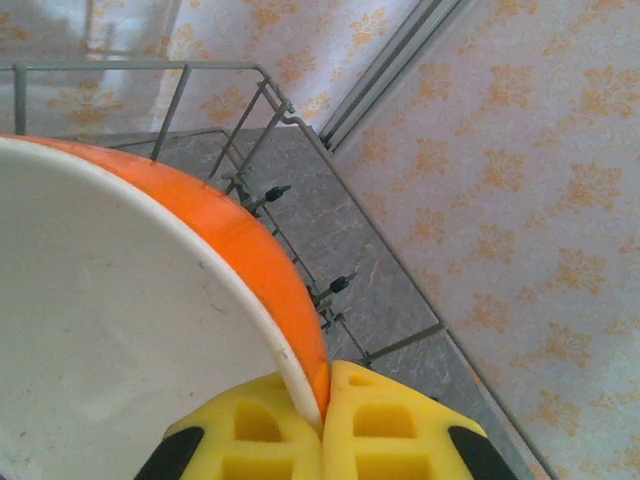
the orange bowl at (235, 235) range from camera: 7 cm
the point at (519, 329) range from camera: 49 cm
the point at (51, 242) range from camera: 10 cm
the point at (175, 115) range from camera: 41 cm
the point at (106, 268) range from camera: 11 cm
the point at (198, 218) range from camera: 6 cm
